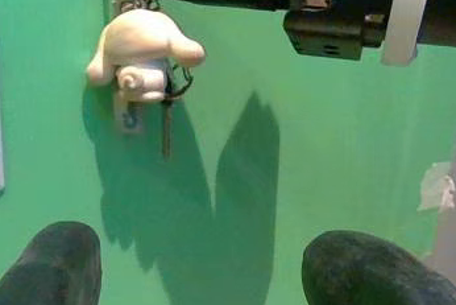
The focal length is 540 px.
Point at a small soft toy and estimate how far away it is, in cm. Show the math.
Location: (139, 42)
Opposite edges: (118, 85), (173, 22)
Size in pixels = sqrt((173 - 118)^2 + (85 - 22)^2) = 84 px
Physical size ≈ 3.5 cm
Depth = focal length * physical size / size in pixels = 540 * 3.5 / 84 = 22.5 cm
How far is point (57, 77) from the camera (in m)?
0.246
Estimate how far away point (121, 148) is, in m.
0.282
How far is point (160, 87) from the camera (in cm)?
23.5
